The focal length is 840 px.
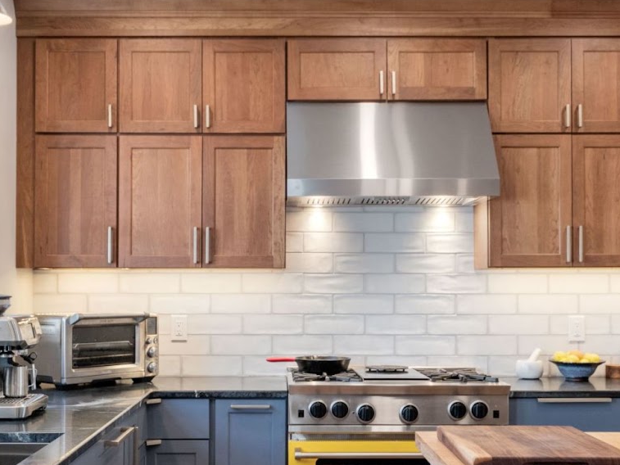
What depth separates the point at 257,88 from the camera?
394 cm

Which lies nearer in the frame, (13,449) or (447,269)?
(13,449)

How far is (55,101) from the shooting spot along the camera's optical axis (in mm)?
3932

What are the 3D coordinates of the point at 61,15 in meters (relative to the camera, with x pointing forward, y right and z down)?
(3.94, -1.15, -1.00)

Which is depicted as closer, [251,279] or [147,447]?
[147,447]

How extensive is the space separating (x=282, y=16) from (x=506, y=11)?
1041mm

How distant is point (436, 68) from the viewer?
3967 millimetres

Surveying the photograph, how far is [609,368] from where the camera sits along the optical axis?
4.08m

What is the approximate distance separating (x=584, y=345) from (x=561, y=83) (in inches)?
51.4

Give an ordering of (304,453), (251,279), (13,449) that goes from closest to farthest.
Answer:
(13,449) < (304,453) < (251,279)

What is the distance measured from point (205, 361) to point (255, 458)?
0.75 metres

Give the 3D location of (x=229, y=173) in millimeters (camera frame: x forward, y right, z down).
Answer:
(3910, -371, -269)

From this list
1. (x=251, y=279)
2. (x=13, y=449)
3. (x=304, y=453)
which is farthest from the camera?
(x=251, y=279)

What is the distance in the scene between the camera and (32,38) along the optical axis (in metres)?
3.94

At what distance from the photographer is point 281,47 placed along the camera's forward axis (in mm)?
3954

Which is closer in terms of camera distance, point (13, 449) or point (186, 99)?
point (13, 449)

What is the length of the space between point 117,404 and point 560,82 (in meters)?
2.48

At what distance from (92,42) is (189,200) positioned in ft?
2.84

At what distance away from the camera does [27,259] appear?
386cm

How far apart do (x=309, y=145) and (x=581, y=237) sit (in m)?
1.34

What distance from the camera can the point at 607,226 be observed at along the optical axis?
12.9 ft

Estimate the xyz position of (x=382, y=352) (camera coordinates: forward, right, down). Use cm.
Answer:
(421, 36, 60)

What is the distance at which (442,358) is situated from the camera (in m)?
4.21
